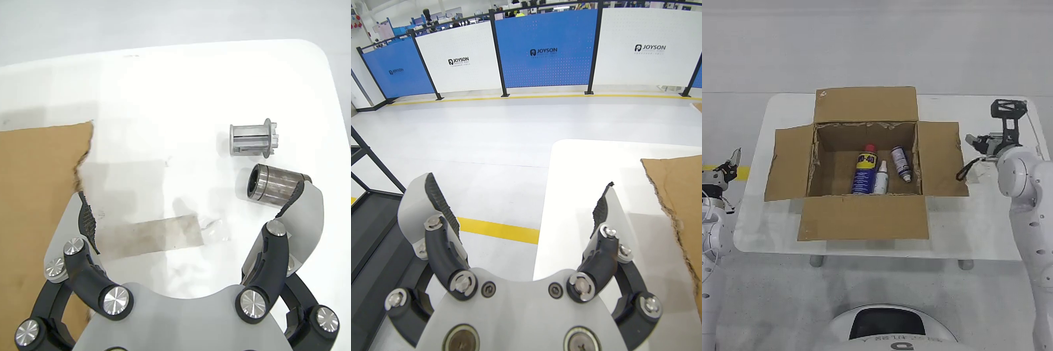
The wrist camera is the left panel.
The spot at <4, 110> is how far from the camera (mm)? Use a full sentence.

Seen from the camera, the spot at <4, 110> lies at a depth of 363 mm.

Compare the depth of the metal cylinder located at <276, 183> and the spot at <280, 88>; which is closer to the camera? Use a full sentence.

Comparing the metal cylinder located at <276, 183> and the spot at <280, 88>, the smaller distance from the camera belongs to the metal cylinder located at <276, 183>.

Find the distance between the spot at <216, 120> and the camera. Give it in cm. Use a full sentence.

The camera is separated from the spot at <216, 120> by 31.3 cm.

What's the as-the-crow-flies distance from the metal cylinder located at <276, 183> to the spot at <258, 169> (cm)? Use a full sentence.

Taking depth into account, the metal cylinder located at <276, 183> and the spot at <258, 169> are 3.0 cm apart.

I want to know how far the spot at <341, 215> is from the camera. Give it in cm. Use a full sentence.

The z-distance from the camera to the spot at <341, 215> is 25.8 cm.

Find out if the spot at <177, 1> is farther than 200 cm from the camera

nope

